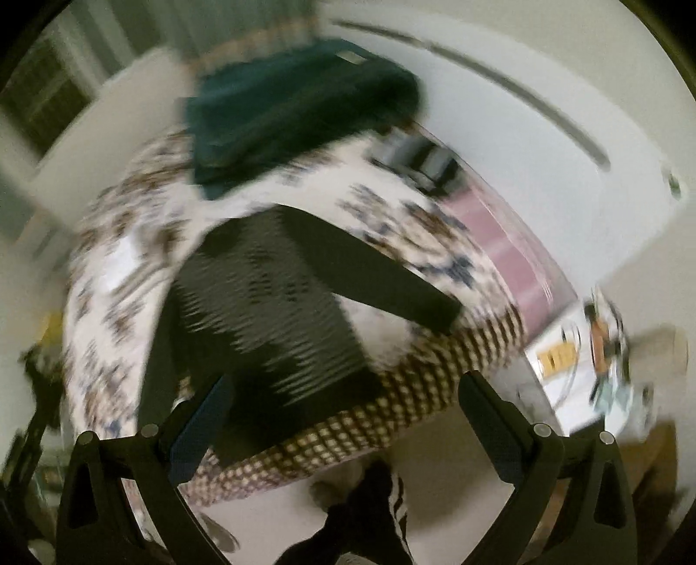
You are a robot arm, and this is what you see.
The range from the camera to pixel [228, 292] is 66.0 centimeters.
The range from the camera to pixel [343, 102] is 67.2 centimeters.
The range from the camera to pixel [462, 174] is 73.0 centimeters.
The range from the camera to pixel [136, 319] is 65.4 centimeters.
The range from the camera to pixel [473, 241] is 64.2 centimeters.
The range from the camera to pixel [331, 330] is 59.6 centimeters.
